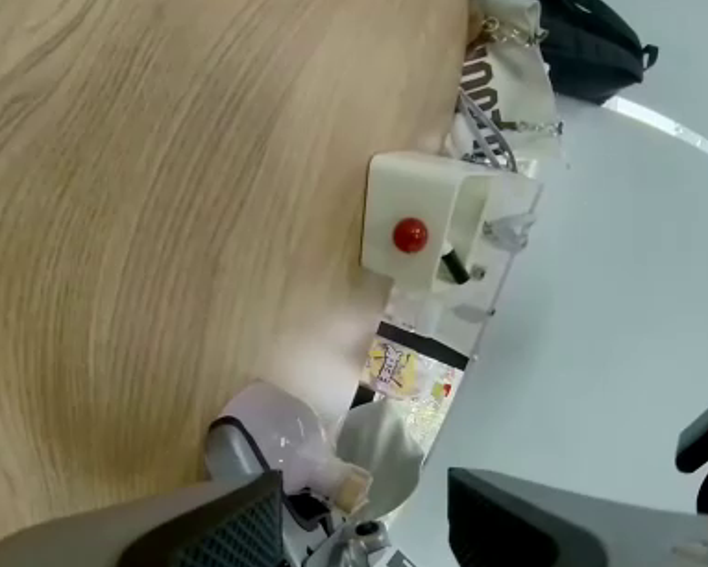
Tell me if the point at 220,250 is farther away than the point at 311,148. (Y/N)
N
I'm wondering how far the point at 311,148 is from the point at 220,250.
3.5 in
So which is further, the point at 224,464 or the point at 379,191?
the point at 379,191
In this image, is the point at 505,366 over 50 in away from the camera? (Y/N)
N
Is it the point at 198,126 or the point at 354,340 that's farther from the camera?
the point at 354,340
